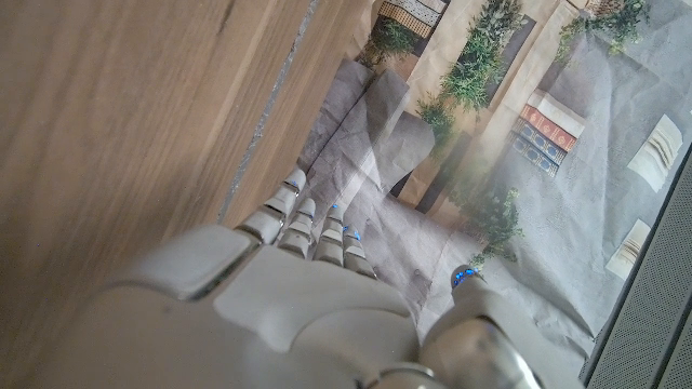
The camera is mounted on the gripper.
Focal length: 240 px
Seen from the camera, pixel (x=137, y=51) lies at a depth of 11.4 centimetres.
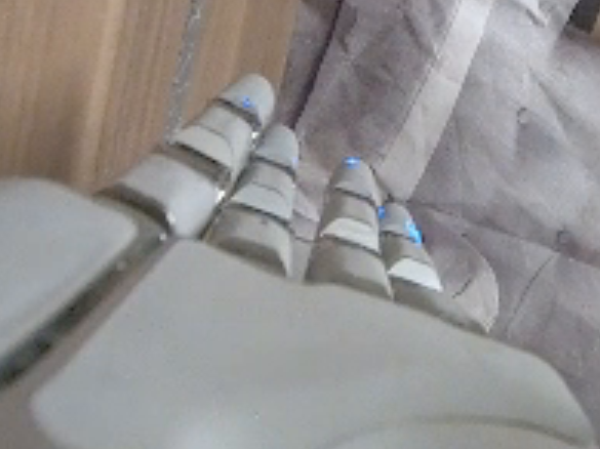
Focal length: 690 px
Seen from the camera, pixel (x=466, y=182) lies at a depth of 55.0 centimetres.
